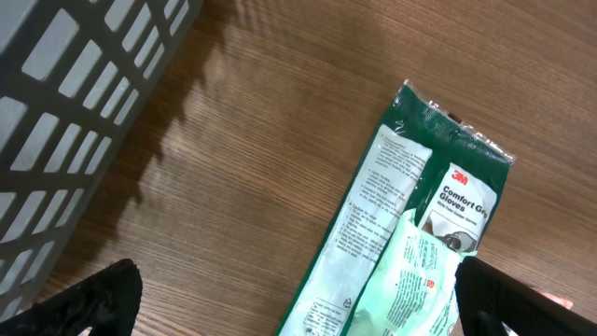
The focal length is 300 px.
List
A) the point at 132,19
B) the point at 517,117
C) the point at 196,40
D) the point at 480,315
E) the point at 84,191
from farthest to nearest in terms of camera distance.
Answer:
the point at 517,117, the point at 196,40, the point at 84,191, the point at 132,19, the point at 480,315

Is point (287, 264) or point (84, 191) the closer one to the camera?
point (84, 191)

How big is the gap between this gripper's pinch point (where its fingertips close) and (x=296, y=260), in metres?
0.17

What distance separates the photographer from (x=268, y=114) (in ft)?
0.87

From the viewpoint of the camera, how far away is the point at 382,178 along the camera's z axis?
0.26 m

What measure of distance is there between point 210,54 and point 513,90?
29.9 centimetres

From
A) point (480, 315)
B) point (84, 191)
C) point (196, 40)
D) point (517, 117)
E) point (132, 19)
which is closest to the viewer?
point (480, 315)

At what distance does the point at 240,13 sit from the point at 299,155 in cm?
14.0

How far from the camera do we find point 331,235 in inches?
9.80

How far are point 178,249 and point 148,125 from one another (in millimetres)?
106

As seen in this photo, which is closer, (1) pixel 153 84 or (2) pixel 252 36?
(1) pixel 153 84

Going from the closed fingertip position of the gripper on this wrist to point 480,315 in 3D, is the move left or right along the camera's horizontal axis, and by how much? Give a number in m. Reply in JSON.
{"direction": "right", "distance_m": 0.050}

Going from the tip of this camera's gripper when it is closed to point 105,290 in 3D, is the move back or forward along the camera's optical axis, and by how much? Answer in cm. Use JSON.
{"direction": "back", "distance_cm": 1.8}

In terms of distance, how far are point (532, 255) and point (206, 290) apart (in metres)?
0.30

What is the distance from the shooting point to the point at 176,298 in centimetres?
24.1

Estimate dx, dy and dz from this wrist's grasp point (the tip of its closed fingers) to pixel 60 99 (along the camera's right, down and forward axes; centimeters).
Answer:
(-10.5, -6.4, 3.7)

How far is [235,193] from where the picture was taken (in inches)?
10.06

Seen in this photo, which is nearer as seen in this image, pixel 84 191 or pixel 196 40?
pixel 84 191

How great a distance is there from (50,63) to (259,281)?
20.1cm

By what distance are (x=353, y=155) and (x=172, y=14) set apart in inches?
6.94

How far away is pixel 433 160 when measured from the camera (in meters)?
0.27

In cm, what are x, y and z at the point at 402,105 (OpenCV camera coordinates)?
(9.3, -5.7, 27.3)

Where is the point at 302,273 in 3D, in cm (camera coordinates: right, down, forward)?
(0.3, 8.8, 25.7)

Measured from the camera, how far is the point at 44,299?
0.23m

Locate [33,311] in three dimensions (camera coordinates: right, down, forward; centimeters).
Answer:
(-5.6, 3.0, 6.3)

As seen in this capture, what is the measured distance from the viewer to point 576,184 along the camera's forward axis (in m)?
0.30

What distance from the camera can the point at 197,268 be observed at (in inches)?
9.67
